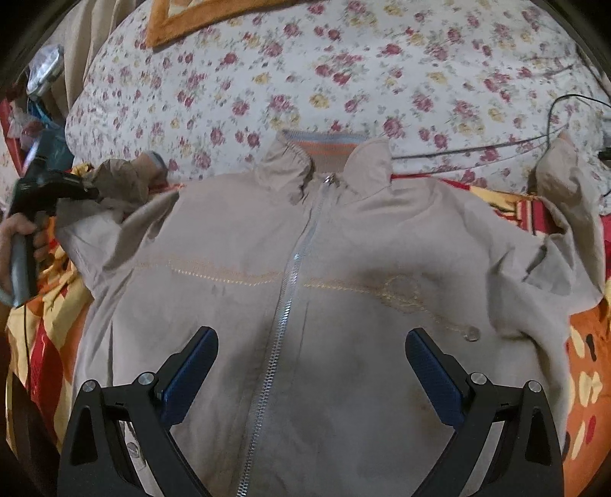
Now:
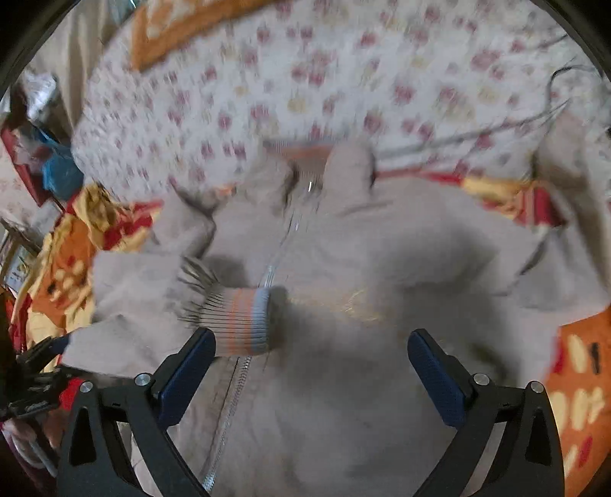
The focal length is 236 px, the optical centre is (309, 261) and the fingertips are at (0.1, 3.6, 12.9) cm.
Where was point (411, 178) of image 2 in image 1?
[428, 181]
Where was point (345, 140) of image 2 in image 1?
[366, 139]
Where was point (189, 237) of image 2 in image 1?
[200, 222]
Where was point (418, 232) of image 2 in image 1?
[437, 229]
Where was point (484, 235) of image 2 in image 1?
[496, 235]
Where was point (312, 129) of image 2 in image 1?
[332, 125]
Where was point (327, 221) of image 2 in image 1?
[351, 212]
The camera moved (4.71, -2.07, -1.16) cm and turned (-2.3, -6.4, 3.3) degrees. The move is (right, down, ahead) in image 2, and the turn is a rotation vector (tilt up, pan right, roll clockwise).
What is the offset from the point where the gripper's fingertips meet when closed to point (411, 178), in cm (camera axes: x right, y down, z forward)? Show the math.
In image 1: (428, 181)
Lens distortion: too large to triangulate
Depth ≈ 24.4 cm
Right of the camera ≈ 11.9 cm
Down from the camera ≈ -9.6 cm
Offset = (right, down, depth) - fingertips = (11.9, -9.6, 24.4) - (0.1, 3.6, 12.9) = (11.8, -13.2, 11.5) cm
Would closing now pinch that exact spot? no
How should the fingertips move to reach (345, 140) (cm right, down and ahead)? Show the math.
In image 1: (366, 139)
Lens distortion: noticeable, but triangulation still works here
Corrected for the turn = (366, 139) rotated by (2.3, 6.4, -3.3) degrees = (389, 118)
Disparity in x = 389 - 345 = 44 px
Pixels from centre = 389 - 309 = 80 px
Depth = (focal length × move right - pixels from centre × move ahead) / disparity = (236 × 4.71 - 80 × (-1.16)) / 44 = (1111.56 - (-92.8)) / 44 = 1204.36 / 44 = 27.4 cm
Right of the camera ≈ 4.6 cm
Down from the camera ≈ -15.8 cm
Offset = (right, down, depth) - fingertips = (4.6, -15.8, 27.4) - (0.1, 3.6, 12.9) = (4.5, -19.4, 14.5) cm
Would closing now pinch that exact spot? no
